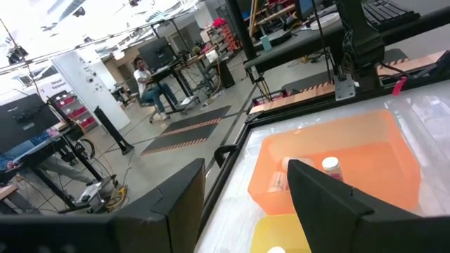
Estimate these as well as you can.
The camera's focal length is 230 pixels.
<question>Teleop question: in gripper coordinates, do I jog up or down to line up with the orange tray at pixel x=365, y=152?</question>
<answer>down</answer>
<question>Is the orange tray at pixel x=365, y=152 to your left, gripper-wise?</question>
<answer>nope</answer>
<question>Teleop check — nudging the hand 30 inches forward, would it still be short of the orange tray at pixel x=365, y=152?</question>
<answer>nope</answer>
